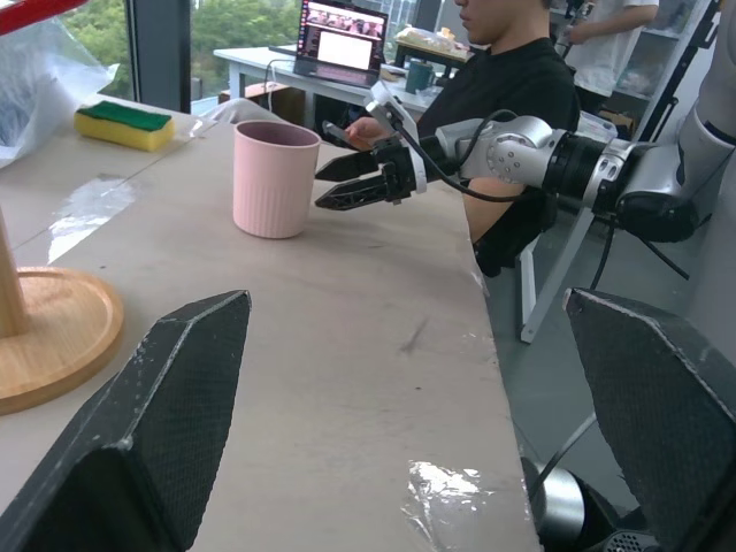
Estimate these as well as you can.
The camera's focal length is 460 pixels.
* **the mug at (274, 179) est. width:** 7 cm
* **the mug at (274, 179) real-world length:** 12 cm
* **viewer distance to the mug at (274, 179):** 41 cm
